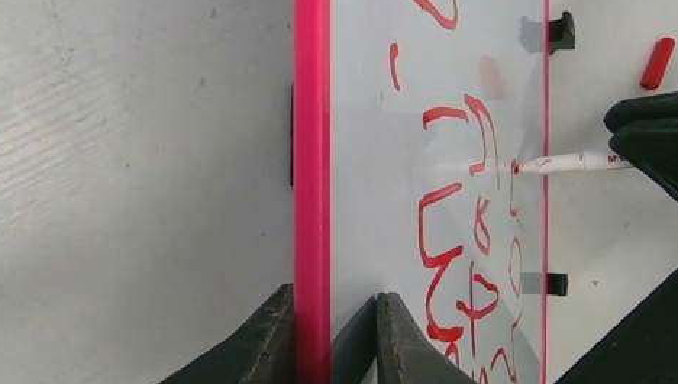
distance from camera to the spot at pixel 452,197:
20.7 centimeters
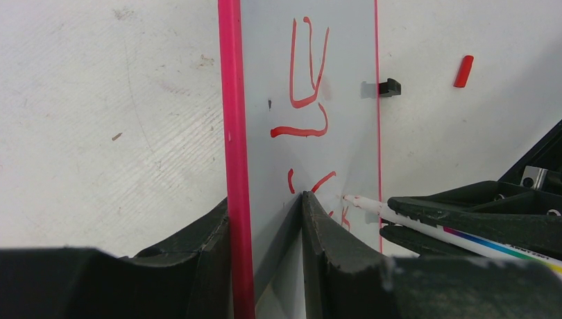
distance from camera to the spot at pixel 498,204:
16.0 centimeters
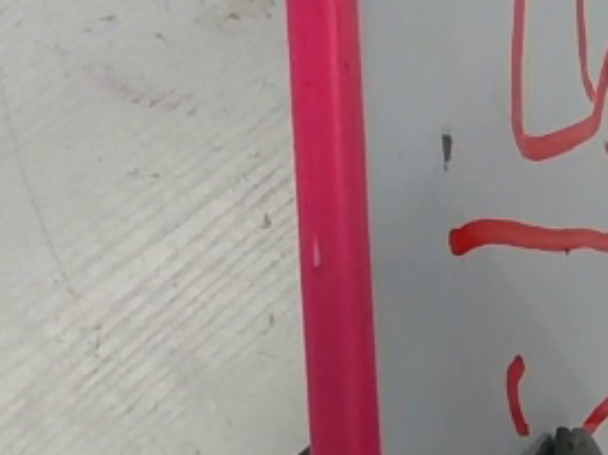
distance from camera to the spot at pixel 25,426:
34.7 centimeters
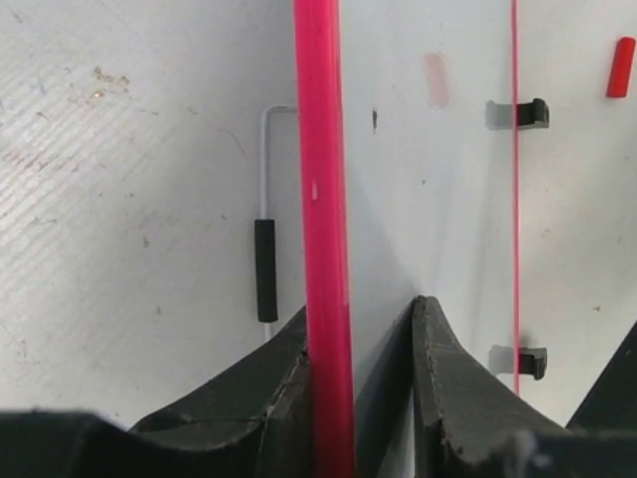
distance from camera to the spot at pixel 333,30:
9.4 centimeters
